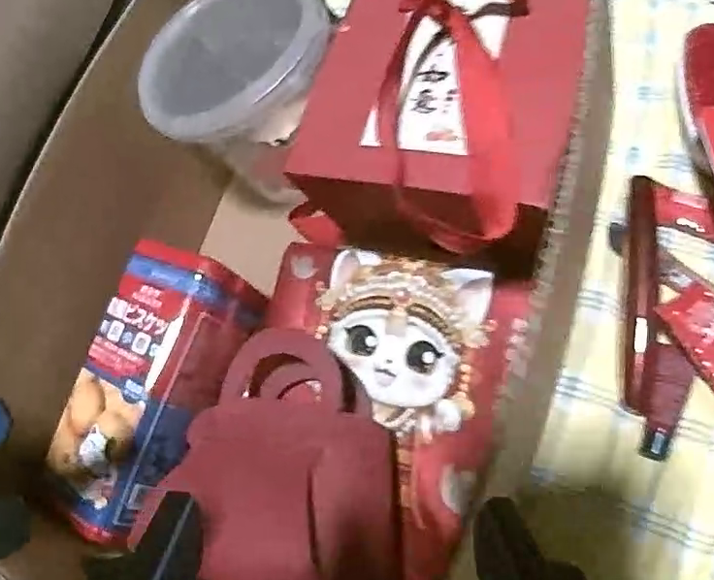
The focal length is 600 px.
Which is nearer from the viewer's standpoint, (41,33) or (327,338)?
(327,338)

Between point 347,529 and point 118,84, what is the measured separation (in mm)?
268

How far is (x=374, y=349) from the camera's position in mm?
296

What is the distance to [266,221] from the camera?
0.386 m

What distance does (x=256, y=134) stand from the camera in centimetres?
30.1

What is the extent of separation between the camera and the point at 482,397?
26.1cm

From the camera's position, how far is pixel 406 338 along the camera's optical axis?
288mm

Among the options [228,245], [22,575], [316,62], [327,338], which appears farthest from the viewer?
[228,245]

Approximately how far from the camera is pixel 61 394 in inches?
12.23

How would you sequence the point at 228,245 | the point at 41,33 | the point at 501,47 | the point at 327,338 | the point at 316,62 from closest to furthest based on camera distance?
the point at 501,47 → the point at 316,62 → the point at 327,338 → the point at 228,245 → the point at 41,33

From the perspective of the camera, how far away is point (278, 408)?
0.265m

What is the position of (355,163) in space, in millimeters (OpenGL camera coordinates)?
(0, 55, -254)

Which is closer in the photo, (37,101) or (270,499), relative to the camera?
(270,499)

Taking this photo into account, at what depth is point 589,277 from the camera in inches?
11.70

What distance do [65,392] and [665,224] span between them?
1.141 feet

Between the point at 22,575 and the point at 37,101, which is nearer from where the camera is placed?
the point at 22,575

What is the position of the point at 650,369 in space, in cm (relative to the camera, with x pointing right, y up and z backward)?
(14.2, -3.5, -26.2)

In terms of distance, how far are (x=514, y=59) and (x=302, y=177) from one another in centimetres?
10.8

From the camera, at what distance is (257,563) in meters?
0.212

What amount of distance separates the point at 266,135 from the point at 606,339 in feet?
0.665

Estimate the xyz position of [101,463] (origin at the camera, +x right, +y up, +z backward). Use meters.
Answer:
(-0.131, -0.086, -0.276)

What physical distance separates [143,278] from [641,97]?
31.1cm

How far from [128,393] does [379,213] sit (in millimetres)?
154
